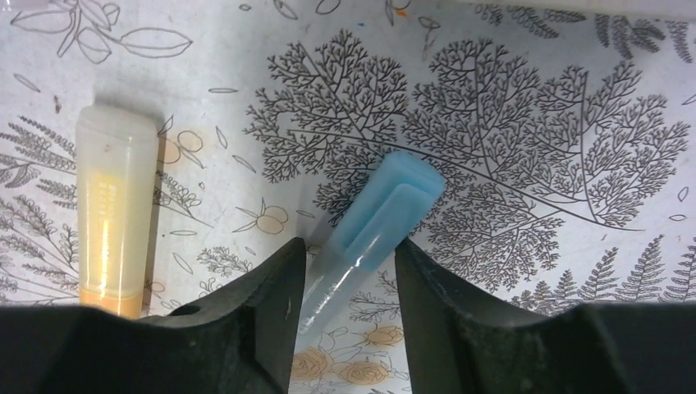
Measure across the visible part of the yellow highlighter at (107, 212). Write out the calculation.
Real size ≈ 2.4 cm
Endpoints: (78, 212), (150, 212)
Size in pixels = 150 - 78 = 72 px
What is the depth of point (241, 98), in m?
0.11
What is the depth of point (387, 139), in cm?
12.3
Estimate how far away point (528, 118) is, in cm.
11.9
